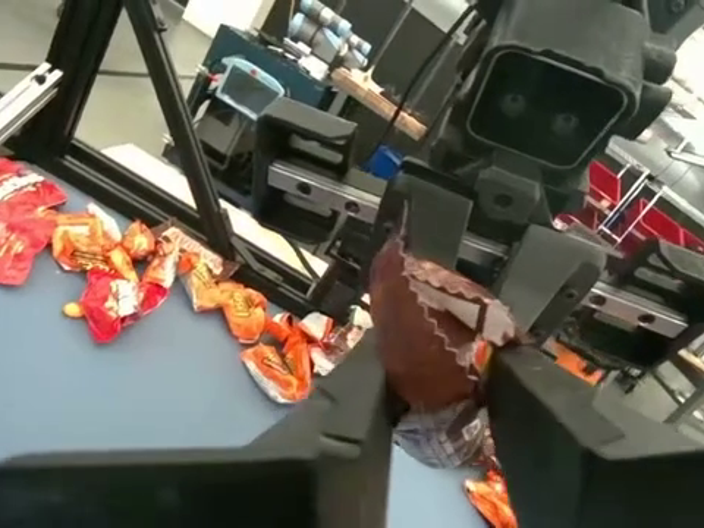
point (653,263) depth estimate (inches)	6.5
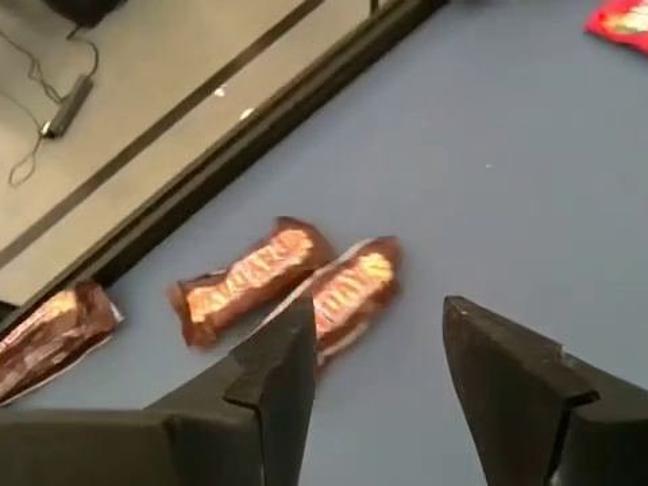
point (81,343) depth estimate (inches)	10.2
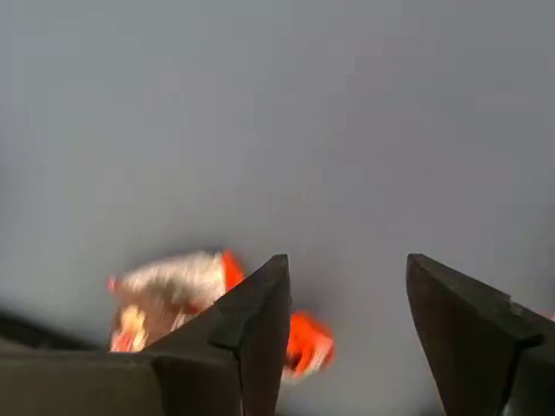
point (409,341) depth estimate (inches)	7.4
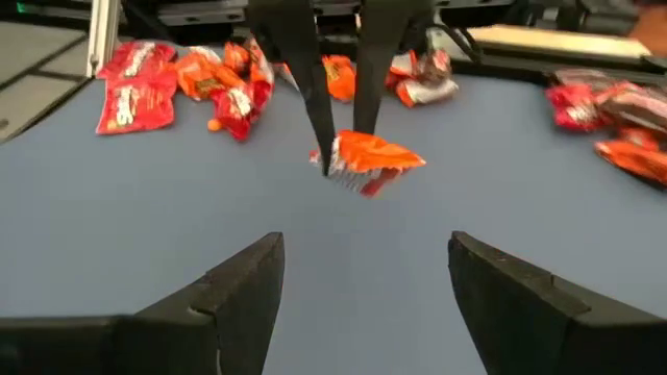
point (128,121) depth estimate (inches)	13.0
